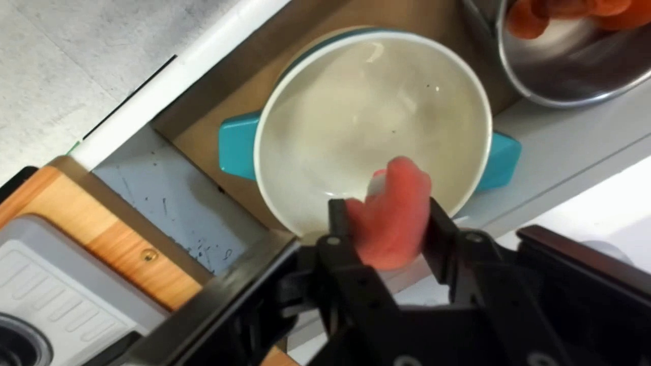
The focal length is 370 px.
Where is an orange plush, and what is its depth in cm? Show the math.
Position in the image: (387, 217)
Opposite edges: (374, 194), (421, 247)
Apparent size = sqrt((421 - 374)^2 + (247 - 194)^2) = 71 px
Physical size: about 3.1 cm
Depth = focal length * physical size / apparent size = 370 * 3.1 / 71 = 16.2 cm
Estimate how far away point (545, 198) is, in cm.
20.3
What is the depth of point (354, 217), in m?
0.16
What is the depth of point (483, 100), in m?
0.18
